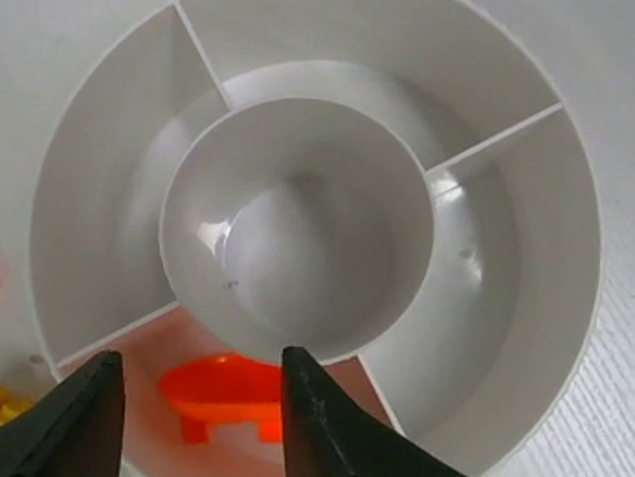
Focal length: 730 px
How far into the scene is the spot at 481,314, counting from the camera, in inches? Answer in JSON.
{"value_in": 10.7}

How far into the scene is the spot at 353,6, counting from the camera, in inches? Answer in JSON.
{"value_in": 8.1}

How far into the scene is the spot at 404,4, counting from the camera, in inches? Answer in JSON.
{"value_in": 7.9}

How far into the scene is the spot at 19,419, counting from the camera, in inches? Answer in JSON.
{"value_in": 3.9}

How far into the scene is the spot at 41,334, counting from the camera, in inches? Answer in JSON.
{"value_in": 7.3}

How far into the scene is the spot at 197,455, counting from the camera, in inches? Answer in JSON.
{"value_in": 7.9}

